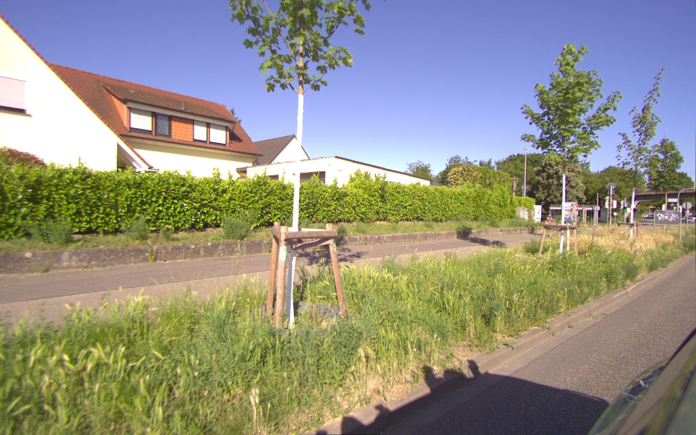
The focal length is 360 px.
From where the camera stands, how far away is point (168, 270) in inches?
260

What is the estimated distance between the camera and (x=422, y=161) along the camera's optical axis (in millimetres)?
64459

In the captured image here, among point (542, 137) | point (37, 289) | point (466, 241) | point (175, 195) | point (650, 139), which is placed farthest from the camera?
point (650, 139)

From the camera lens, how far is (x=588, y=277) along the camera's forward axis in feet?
20.0

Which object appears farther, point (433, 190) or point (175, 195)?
point (433, 190)

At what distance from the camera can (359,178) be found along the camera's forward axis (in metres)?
15.4

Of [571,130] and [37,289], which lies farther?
[571,130]

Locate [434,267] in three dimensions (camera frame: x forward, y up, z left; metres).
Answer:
(6.62, -0.96, -1.68)

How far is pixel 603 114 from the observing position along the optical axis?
9.10m

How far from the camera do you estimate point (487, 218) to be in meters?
23.5

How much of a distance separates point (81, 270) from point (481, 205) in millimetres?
20286

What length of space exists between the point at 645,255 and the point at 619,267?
3.34 m

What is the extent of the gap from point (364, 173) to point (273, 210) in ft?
20.2

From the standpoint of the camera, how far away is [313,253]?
30.3 ft

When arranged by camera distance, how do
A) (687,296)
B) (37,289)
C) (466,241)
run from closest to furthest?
(37,289)
(687,296)
(466,241)

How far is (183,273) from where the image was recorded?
6335 millimetres

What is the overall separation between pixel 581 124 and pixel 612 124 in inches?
26.2

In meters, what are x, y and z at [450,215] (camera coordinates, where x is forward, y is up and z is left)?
(19.59, -0.10, -5.81)

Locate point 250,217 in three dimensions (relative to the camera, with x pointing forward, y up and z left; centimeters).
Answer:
(987, -11, 254)

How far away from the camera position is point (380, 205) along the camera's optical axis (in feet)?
48.7

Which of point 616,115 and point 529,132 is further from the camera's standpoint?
point 529,132

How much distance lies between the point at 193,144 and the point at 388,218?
11031 millimetres

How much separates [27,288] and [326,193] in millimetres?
8573
